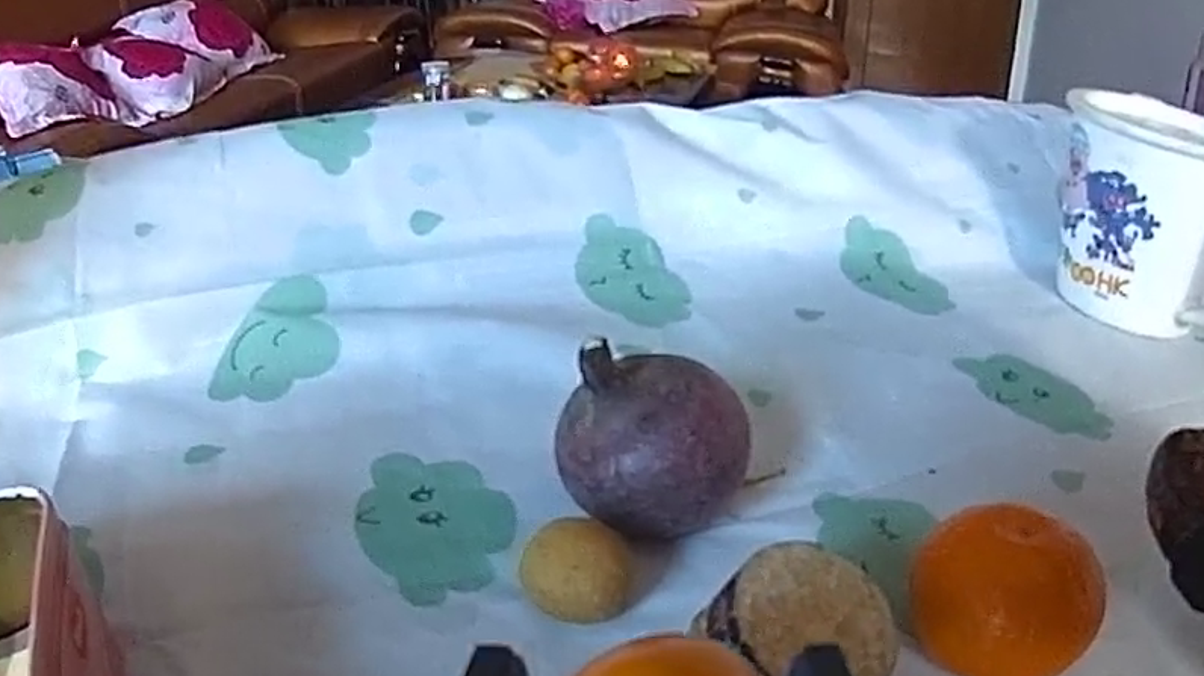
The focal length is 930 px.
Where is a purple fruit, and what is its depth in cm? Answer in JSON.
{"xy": [654, 445], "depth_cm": 22.8}
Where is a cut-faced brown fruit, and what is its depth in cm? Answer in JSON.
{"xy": [813, 616], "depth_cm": 17.7}
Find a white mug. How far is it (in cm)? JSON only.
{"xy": [1153, 233], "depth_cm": 35.6}
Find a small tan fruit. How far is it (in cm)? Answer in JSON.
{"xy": [578, 570], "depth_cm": 21.4}
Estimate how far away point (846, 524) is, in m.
0.26
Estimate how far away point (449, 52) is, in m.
3.19
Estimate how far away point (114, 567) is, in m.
0.22
